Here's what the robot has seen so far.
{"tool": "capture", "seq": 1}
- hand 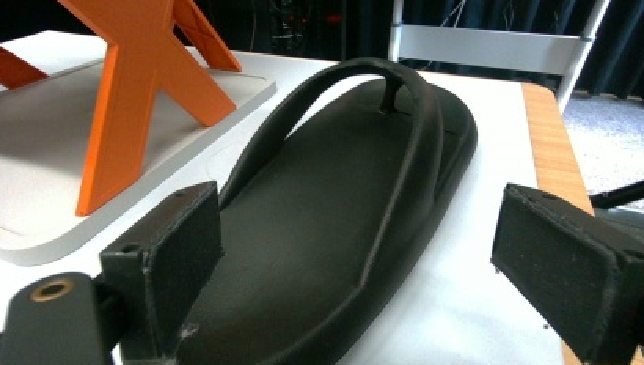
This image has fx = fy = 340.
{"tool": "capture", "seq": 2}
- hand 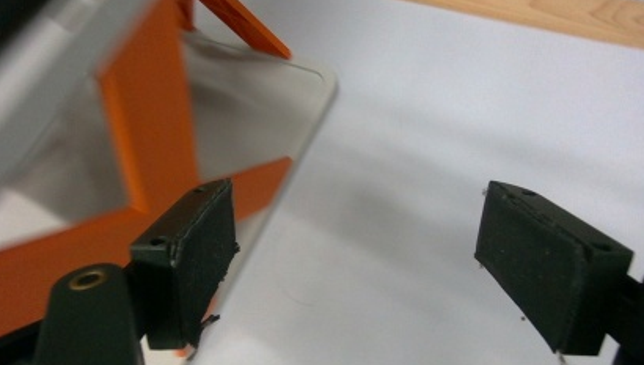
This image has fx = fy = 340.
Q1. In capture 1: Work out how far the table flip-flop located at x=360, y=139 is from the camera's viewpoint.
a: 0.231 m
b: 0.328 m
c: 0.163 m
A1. a

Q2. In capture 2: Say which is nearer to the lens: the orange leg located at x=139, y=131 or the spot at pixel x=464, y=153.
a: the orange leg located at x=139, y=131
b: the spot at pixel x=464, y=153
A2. a

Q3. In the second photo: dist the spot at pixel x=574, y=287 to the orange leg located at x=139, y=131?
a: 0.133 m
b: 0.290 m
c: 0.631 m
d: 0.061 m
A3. a

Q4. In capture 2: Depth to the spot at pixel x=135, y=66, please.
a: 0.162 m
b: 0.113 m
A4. b

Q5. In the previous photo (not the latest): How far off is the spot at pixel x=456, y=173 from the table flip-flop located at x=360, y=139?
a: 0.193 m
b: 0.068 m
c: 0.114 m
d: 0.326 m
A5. b

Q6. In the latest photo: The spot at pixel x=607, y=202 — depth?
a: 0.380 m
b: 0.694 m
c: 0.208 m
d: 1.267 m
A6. c

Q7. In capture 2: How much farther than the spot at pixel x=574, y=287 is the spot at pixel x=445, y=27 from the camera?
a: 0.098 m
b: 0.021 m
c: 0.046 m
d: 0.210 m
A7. d

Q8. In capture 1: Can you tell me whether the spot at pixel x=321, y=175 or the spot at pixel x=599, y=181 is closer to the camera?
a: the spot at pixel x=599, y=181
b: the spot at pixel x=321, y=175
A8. b

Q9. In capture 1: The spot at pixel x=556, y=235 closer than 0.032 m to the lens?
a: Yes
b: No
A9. b

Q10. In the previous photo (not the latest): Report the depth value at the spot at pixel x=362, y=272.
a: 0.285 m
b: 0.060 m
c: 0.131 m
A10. c

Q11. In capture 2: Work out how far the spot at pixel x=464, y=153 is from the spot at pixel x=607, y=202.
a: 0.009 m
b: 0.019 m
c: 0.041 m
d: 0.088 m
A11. d

